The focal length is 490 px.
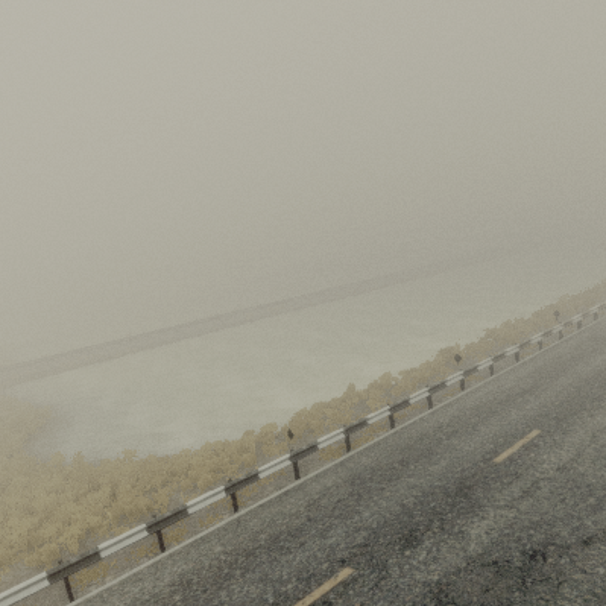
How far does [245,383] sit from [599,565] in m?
19.7

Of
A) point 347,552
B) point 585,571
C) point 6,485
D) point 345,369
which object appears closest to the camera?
point 585,571

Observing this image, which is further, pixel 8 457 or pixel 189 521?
pixel 8 457

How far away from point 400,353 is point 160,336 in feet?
78.5

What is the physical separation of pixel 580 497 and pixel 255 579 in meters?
6.83

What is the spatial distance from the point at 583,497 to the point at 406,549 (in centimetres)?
399

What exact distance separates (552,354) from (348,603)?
633 inches

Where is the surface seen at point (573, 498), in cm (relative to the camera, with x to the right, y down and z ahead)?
(553, 408, 994)

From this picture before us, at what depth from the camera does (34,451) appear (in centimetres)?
1894

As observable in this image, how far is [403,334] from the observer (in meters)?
32.5

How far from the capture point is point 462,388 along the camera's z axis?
58.7ft

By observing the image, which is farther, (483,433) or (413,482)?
(483,433)

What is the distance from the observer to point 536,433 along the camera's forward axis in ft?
43.0

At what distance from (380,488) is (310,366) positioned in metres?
16.4

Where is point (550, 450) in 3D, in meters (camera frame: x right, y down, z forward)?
(6.10, 3.72, 12.08)

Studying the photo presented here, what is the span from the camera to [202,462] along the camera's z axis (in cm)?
1413

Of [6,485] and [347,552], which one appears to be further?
[6,485]

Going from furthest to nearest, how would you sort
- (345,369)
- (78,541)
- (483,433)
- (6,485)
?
(345,369) > (6,485) > (483,433) > (78,541)
